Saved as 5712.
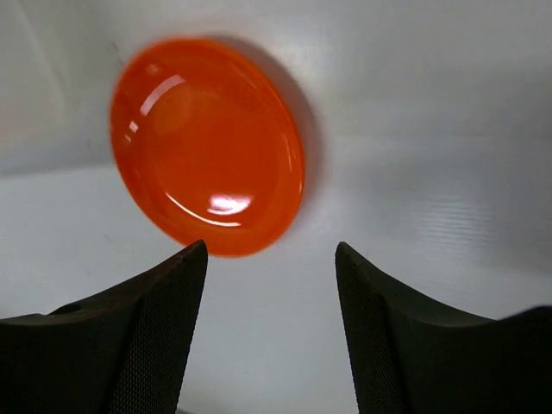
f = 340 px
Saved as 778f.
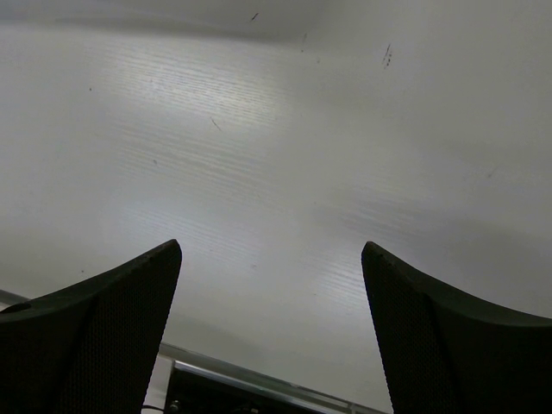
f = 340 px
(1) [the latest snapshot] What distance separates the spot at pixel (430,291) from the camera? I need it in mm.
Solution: 90
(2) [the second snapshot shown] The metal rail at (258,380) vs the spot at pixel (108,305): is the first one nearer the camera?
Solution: No.
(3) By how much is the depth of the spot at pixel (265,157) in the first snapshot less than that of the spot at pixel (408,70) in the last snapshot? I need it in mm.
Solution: 59
